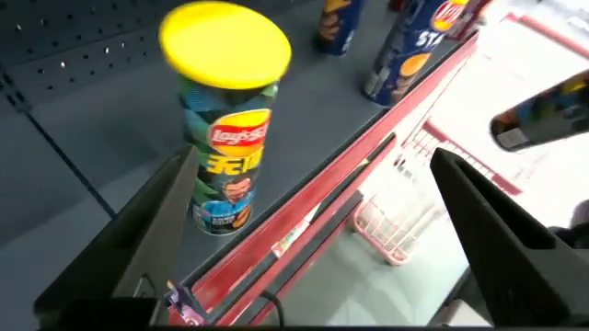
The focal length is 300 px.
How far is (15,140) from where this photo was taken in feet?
1.115

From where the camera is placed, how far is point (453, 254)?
1658 mm

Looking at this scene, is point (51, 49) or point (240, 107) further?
point (51, 49)

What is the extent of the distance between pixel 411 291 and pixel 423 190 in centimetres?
51.9

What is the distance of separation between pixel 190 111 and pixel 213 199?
9.7cm

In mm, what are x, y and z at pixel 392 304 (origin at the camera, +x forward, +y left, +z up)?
(1426, -462, -628)

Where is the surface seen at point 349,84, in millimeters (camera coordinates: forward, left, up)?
(516, -94, 149)

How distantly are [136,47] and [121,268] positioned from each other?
0.440 meters

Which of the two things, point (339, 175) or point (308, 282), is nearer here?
point (339, 175)

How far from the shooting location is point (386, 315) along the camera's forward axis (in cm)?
139.1

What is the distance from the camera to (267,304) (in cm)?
111.2

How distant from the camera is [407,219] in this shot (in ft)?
5.258

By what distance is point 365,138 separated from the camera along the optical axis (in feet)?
1.482

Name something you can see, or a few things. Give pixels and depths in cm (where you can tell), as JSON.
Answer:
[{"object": "pink wire cart", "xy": [396, 221]}, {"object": "can", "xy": [225, 138], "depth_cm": 20.5}]

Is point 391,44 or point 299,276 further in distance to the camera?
point 299,276

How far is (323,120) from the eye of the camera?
1.481ft

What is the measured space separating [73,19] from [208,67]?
0.301 metres

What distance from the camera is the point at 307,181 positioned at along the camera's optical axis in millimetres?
388
